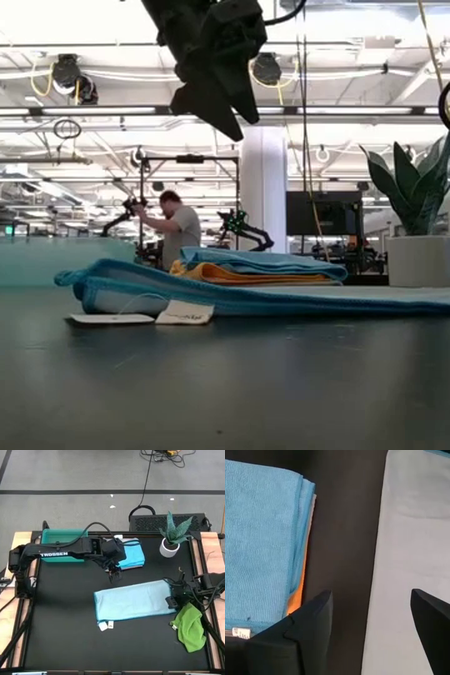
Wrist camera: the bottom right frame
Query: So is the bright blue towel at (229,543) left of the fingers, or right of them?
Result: left
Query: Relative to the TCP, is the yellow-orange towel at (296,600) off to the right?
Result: nope
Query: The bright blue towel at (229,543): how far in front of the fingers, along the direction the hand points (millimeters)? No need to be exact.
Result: 139 millimetres
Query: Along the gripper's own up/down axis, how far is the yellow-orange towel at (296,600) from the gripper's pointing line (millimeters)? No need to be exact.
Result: down 72 millimetres
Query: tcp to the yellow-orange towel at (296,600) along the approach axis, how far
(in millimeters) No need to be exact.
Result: 123 millimetres
